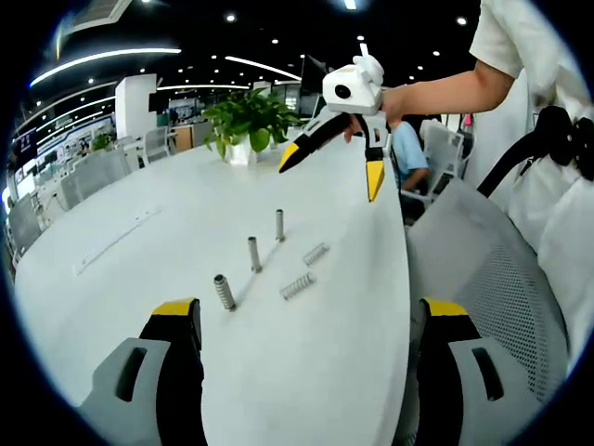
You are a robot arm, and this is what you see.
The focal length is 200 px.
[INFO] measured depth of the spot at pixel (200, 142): 400.3 cm
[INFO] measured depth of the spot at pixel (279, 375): 15.2 cm
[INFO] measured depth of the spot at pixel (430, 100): 24.9 cm
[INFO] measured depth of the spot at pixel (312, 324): 21.0 cm
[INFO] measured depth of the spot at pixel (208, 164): 73.8 cm
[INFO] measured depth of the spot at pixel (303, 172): 66.7 cm
